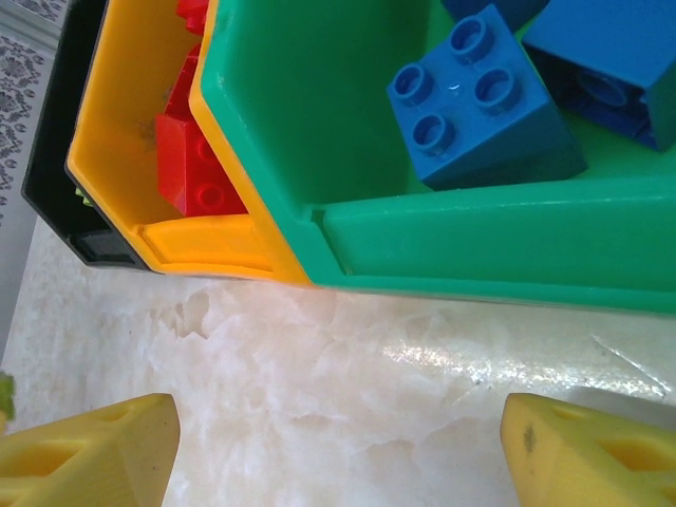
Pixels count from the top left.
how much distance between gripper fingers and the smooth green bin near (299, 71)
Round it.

Distance is 9 cm.

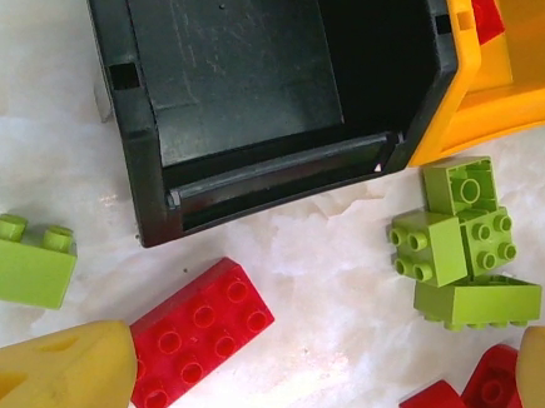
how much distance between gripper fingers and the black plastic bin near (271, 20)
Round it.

Distance is 17 cm.

